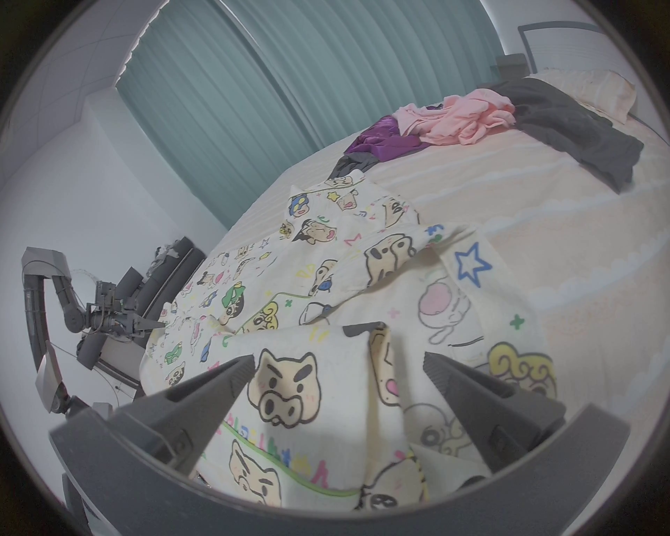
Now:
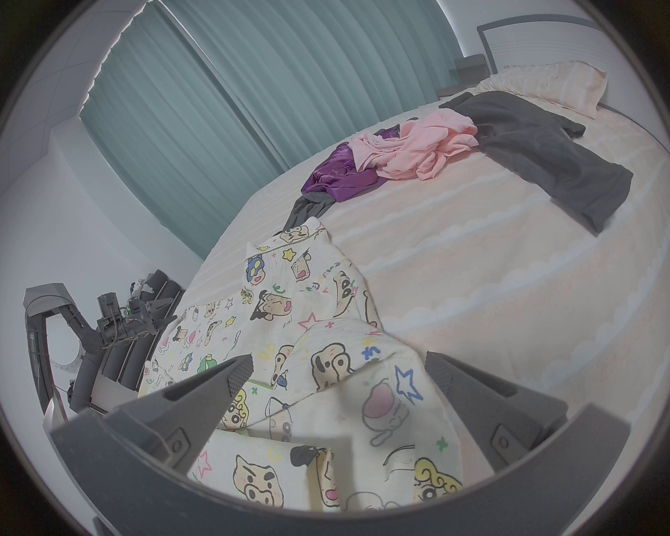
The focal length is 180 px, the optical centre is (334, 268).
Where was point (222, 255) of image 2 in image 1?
[256, 214]
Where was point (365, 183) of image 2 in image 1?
[409, 145]
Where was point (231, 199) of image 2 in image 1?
[264, 174]
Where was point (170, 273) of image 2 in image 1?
[196, 241]
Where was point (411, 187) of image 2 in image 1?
[453, 149]
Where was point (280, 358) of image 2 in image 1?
[322, 270]
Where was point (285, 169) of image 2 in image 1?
[320, 147]
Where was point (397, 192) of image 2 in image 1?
[440, 153]
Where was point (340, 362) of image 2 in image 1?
[400, 244]
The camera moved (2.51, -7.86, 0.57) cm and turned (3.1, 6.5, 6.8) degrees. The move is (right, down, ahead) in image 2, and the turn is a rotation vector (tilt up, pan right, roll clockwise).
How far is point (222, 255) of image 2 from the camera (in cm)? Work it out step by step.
In image 1: (256, 214)
Lens distortion: too large to triangulate
Depth: about 57.3 cm
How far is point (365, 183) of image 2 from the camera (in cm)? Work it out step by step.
In image 1: (409, 145)
Lens distortion: too large to triangulate
Depth: about 31.4 cm
